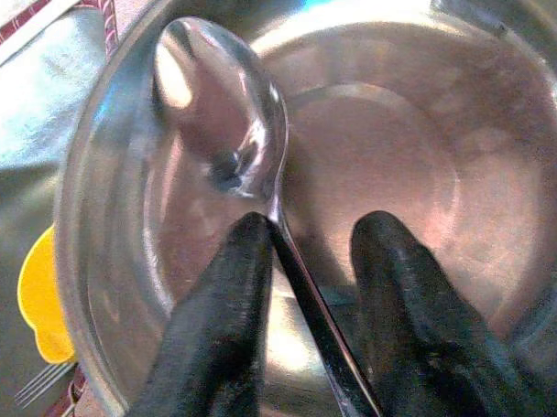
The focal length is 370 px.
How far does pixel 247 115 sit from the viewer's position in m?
0.11

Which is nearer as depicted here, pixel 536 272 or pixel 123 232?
pixel 536 272

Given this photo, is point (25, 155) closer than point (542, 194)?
No

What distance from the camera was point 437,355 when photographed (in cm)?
5.8

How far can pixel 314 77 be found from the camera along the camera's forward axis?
0.457ft

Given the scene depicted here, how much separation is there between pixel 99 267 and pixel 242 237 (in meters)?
0.06

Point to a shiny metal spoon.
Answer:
(224, 111)

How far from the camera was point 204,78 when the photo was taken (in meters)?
0.11

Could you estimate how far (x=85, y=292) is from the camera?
0.11 m

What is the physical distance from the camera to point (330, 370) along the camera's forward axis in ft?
0.26

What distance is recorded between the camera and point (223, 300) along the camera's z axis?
65mm

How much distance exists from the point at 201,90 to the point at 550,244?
0.373 feet

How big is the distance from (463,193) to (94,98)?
0.418 ft

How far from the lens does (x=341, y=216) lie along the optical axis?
12.6 cm

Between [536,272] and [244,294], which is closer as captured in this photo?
[244,294]

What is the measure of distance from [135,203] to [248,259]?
7.5 cm

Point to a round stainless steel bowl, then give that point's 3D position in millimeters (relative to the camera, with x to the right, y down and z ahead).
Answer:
(104, 176), at (-59, -11, 124)

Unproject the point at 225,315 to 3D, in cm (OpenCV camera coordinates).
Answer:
(-0.9, 1.8, 6.2)

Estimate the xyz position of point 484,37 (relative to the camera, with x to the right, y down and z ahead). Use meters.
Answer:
(0.069, -0.057, 0.122)
